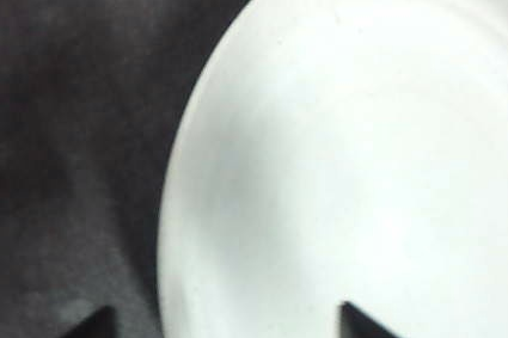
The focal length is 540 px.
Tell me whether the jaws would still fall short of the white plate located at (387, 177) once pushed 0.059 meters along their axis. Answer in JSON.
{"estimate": true}
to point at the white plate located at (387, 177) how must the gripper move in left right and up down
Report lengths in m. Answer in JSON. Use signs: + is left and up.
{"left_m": -0.057, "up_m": 0.006}
